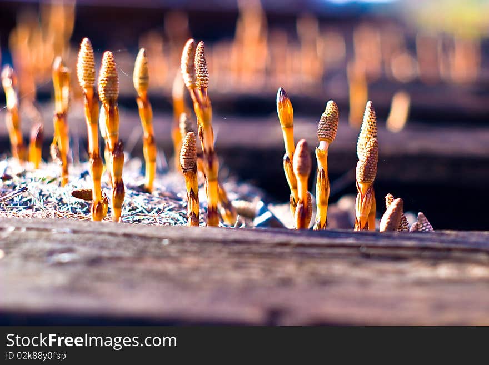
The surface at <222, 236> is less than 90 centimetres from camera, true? yes
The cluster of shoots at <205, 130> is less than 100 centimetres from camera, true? yes
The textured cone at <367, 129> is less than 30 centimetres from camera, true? no
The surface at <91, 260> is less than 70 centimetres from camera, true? yes
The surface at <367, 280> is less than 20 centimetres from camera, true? no
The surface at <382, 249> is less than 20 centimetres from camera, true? no
